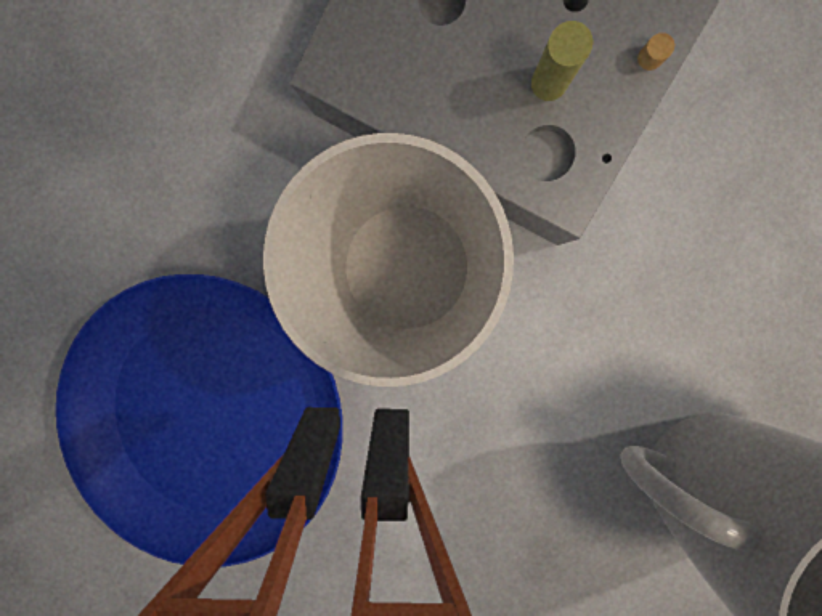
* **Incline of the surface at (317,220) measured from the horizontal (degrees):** 84
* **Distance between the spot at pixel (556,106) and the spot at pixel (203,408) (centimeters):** 25
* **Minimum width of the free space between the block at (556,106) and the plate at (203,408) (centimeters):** 10
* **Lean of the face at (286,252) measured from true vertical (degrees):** 5
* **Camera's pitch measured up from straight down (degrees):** 6
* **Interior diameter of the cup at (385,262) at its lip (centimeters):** 8
